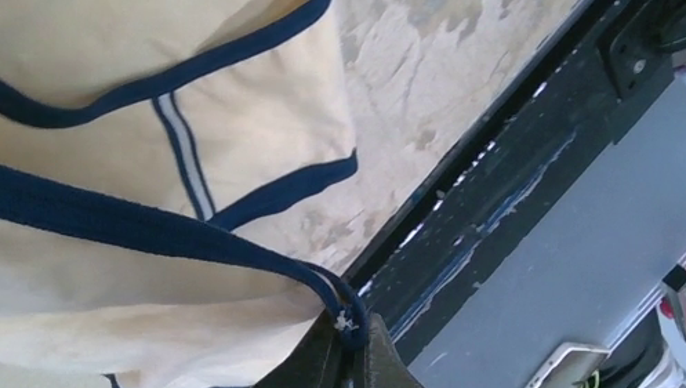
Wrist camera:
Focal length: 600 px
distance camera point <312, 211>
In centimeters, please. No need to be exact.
30 centimeters
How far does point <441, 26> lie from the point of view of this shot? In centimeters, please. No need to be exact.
27 centimeters
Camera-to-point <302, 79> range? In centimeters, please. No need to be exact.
24 centimeters
